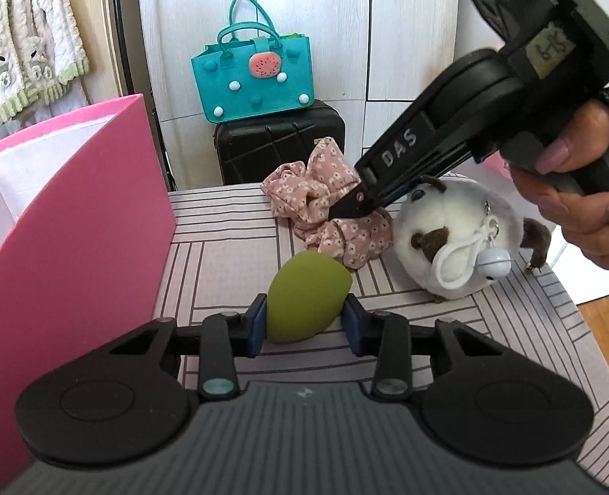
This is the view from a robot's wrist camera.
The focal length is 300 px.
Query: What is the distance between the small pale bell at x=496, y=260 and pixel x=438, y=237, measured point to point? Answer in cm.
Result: about 3.4 cm
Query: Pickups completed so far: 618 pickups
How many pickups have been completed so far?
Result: So far, 618 pickups have been completed.
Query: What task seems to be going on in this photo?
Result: Small soft items seem to be getting picked up from the table with two grippers.
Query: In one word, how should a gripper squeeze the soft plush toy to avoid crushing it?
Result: Gently
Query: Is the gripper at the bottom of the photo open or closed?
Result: It is partly open, with its jaws on either side of an object.
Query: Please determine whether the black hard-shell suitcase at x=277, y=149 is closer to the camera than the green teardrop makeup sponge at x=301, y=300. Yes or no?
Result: no
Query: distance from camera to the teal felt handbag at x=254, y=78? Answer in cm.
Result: about 64.4 cm
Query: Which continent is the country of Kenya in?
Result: Kenya is in Africa.
